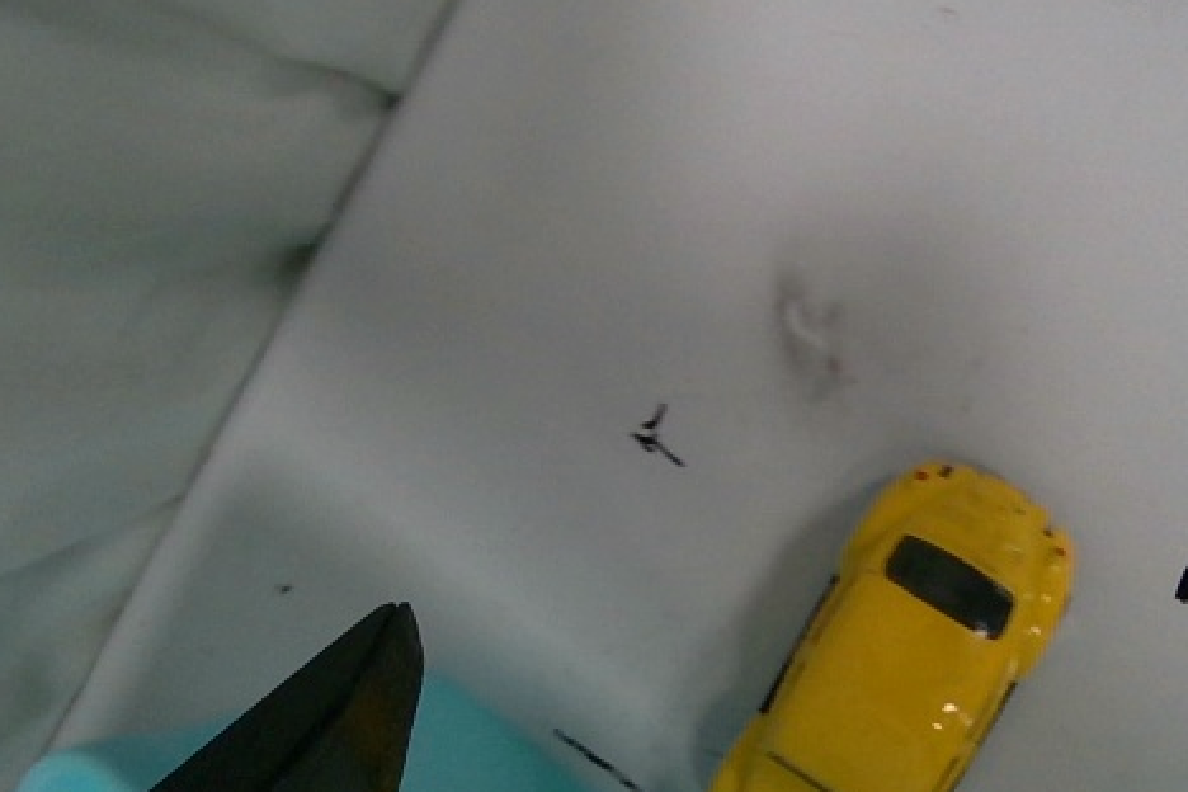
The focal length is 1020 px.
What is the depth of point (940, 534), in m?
0.204
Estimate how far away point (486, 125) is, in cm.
26.4
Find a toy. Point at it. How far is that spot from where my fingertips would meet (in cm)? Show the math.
Where the fingertips would meet: at (808, 611), depth ≈ 10.2 cm
Toy: at (897, 727), depth ≈ 19.3 cm
Forward = object depth - fingertip depth = 19.3 - 10.2 = 9.1 cm
Right of the fingertips ≈ 2.5 cm
Down from the fingertips ≈ 4.1 cm
Straight-line distance = √(forward² + right² + down²) = √(9.1² + 2.5² + 4.1²) = 10.3 cm
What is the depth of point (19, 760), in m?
0.279
